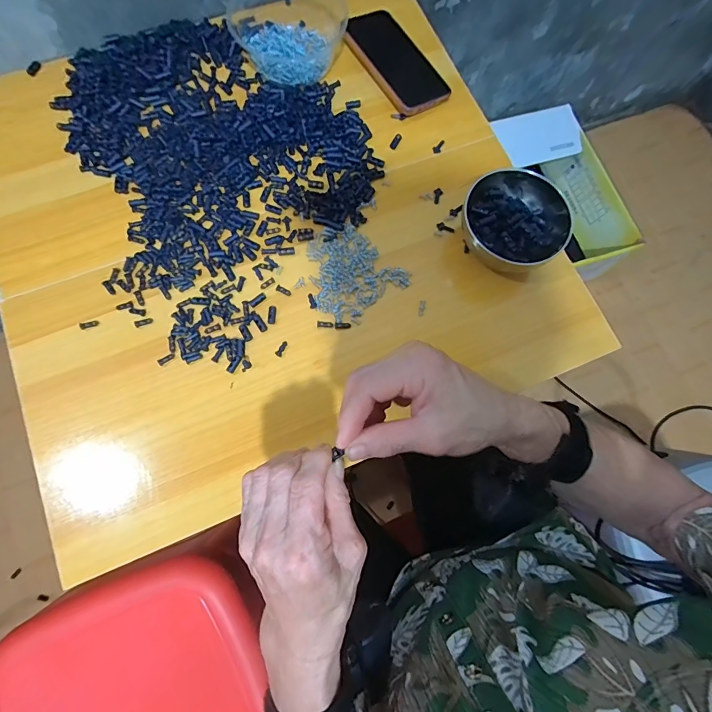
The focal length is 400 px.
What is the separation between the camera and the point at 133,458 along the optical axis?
1.250ft

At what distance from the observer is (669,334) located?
0.965 metres

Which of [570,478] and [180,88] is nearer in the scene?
[570,478]

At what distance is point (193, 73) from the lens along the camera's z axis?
50.1 centimetres

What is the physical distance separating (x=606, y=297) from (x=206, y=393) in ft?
3.289

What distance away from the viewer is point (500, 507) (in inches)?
11.73

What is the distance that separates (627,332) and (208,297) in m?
0.990

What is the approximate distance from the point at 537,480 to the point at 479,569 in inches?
6.04

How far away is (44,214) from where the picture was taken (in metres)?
0.450

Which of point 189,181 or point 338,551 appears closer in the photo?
point 338,551

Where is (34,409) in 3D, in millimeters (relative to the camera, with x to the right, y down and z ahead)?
(-318, 53, 393)

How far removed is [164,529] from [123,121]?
46.5 cm

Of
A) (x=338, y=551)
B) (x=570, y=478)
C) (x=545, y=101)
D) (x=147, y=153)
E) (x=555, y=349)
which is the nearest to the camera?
(x=338, y=551)

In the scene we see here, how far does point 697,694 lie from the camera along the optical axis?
18.5 cm

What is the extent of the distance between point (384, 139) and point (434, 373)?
1.223 feet

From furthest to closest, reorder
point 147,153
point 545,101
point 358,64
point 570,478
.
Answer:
point 545,101
point 358,64
point 147,153
point 570,478

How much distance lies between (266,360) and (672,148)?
1.229m

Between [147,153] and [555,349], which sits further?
[147,153]

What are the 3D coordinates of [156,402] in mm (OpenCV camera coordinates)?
(-199, 47, 396)

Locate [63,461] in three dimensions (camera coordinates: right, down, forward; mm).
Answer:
(-279, 100, 378)

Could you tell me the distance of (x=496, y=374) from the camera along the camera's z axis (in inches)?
16.44

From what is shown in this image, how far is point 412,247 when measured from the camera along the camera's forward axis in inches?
17.84

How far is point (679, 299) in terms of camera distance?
98.0 cm
